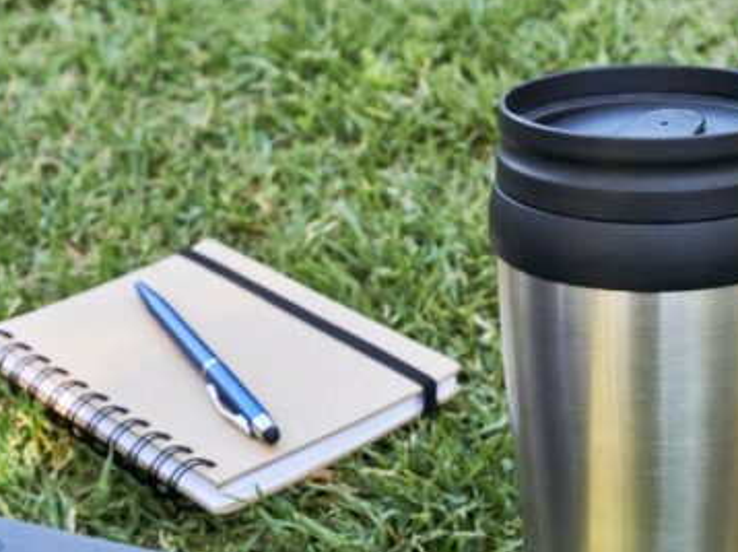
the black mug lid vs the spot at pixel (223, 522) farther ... The spot at pixel (223, 522)
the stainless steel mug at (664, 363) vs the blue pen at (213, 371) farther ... The blue pen
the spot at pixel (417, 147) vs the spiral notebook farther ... The spot at pixel (417, 147)
